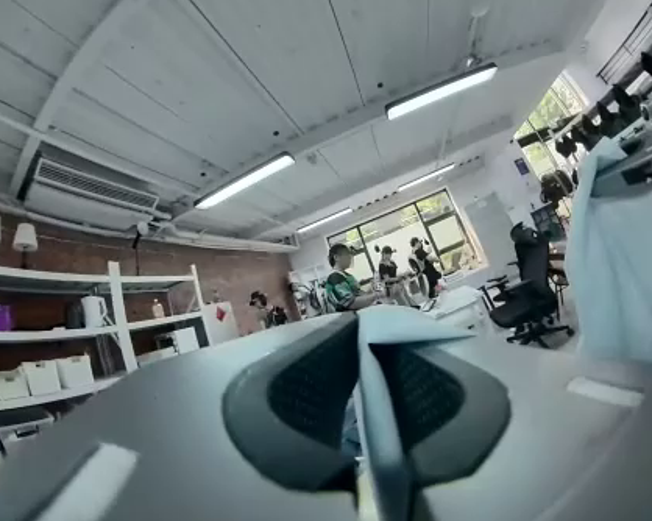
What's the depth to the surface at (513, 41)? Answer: I'd estimate 131.9cm.
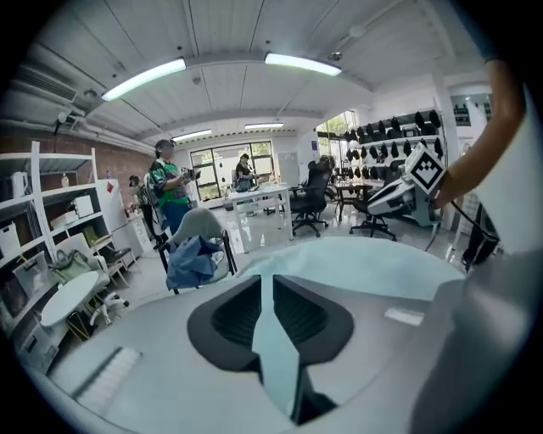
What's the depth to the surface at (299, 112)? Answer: I'd estimate 324.1cm.
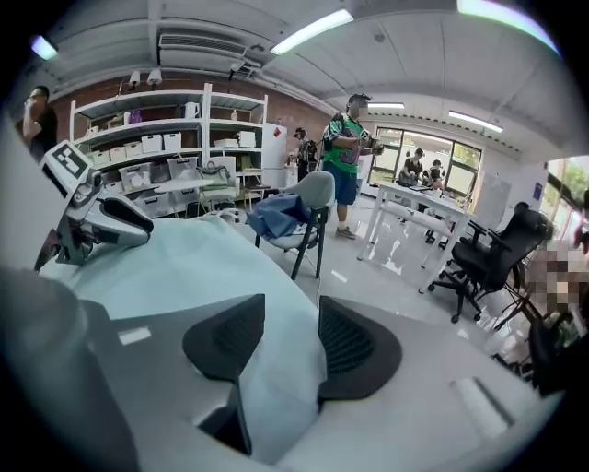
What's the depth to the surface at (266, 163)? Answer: I'd estimate 247.9cm.
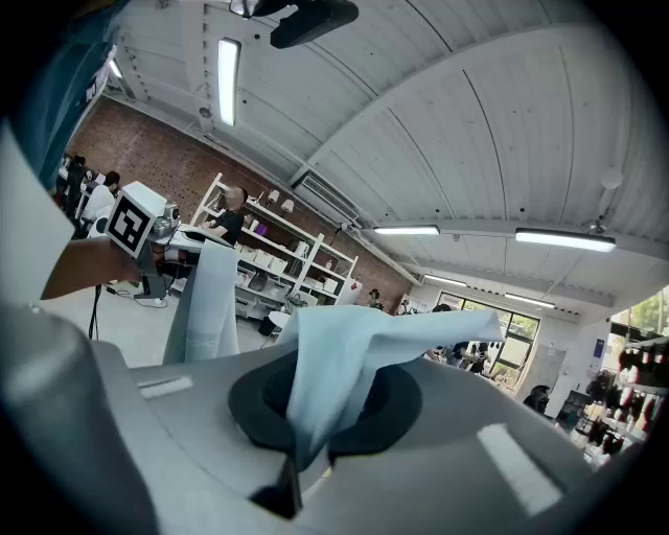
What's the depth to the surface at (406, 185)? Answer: I'd estimate 194.3cm.
